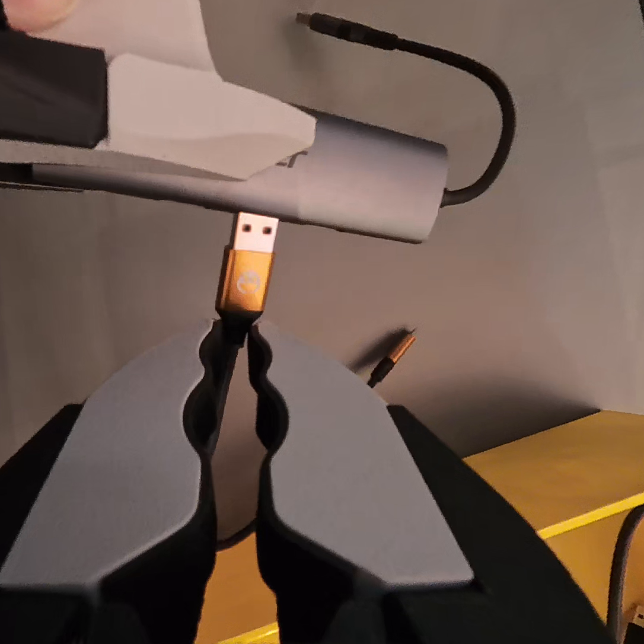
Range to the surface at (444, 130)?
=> 30 cm.
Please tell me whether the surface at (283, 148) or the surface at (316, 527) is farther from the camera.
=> The surface at (283, 148).
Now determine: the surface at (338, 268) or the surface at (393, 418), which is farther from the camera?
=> The surface at (338, 268).
